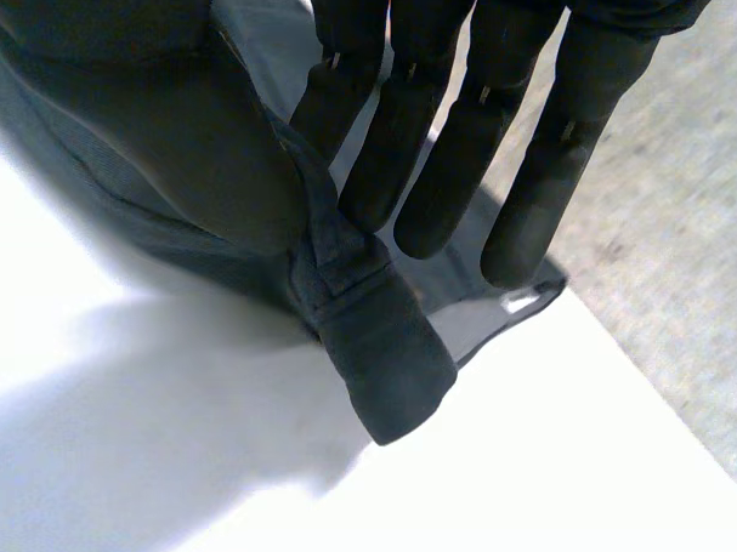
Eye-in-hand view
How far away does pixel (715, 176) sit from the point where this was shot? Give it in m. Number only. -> 0.52
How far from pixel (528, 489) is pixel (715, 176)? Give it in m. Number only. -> 0.41
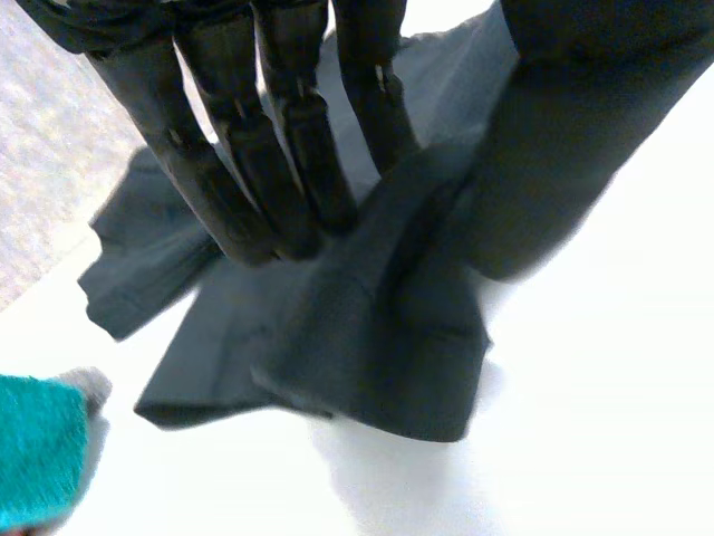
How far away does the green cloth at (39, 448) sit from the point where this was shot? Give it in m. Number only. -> 0.21
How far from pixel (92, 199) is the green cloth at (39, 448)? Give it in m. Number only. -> 0.47
